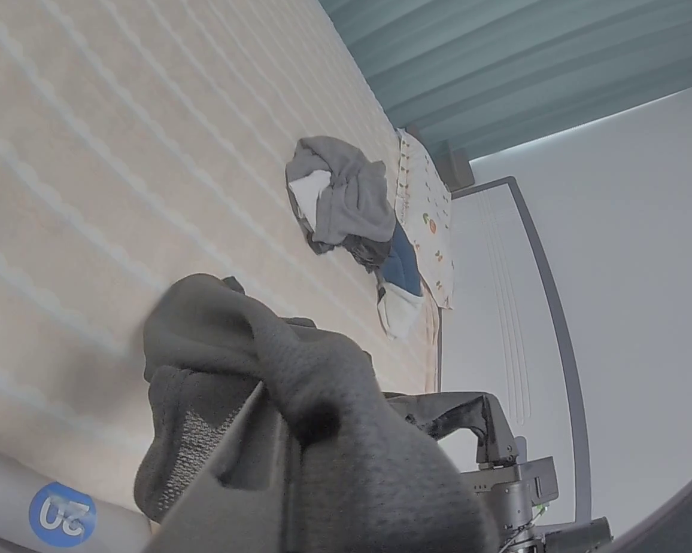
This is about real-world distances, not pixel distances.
pixel (474, 300) / pixel (521, 64) distance: 119.8 cm
pixel (574, 315) depth: 93.6 cm
pixel (474, 300) camera distance: 115.6 cm
camera range to pixel (282, 192): 50.5 cm
depth of pixel (99, 231): 23.6 cm
pixel (521, 64) range from camera: 123.7 cm
Euclidean distance pixel (407, 368) to pixel (574, 315): 59.3 cm
